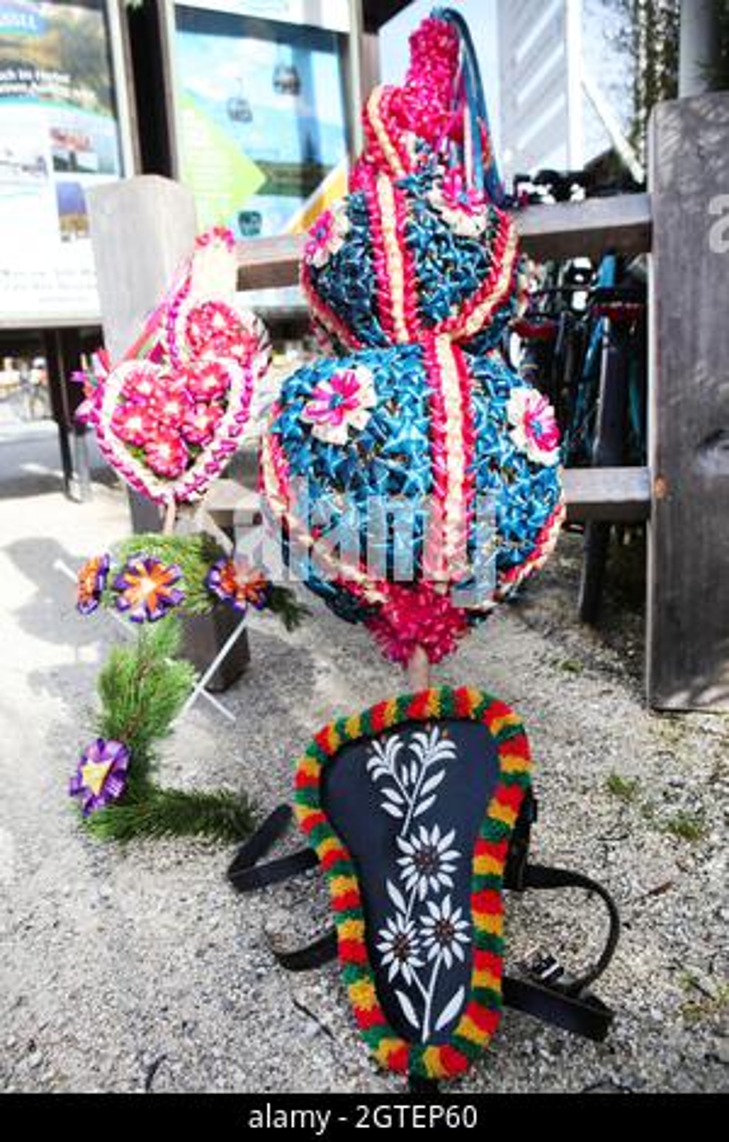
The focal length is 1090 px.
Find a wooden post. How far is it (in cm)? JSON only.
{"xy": [137, 249], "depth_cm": 194.5}
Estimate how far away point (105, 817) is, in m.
1.593
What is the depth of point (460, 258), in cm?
132.8
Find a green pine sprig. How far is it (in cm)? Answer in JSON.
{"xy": [142, 732], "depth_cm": 160.9}
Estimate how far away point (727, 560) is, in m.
1.846
